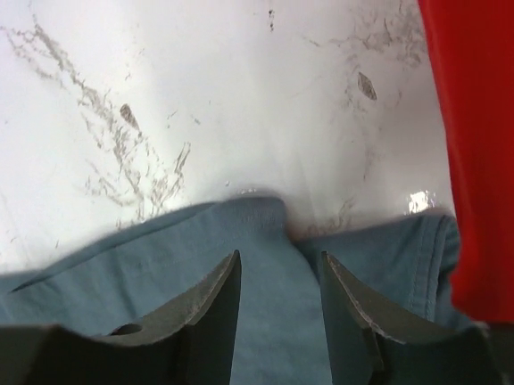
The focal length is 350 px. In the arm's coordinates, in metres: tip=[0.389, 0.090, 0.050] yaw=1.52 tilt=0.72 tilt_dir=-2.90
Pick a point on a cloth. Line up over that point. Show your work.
Cloth: at (120, 278)
Where the gripper would land: (297, 241)
Offset right in the image ≈ -0.111 m
Offset up in the image ≈ -0.029 m
Image right, in the arm's axes = (cos(yaw), sin(yaw)) = (cos(1.52), sin(1.52)) = (0.051, 0.999)
Image up, in the arm's axes = (-sin(yaw), cos(yaw)) = (-0.999, 0.051)
Move = offset right × image right + offset up × image up = -0.111 × (0.051, 0.999) + (-0.029) × (-0.999, 0.051) = (0.023, -0.112) m
Target = tip + move = (0.389, 0.090) + (0.023, -0.112) = (0.412, -0.022) m
Distance to move = √(0.023² + (-0.112)²) = 0.114 m
Lined up before moving (within 0.02 m)? 0.114 ≥ 0.02, so no
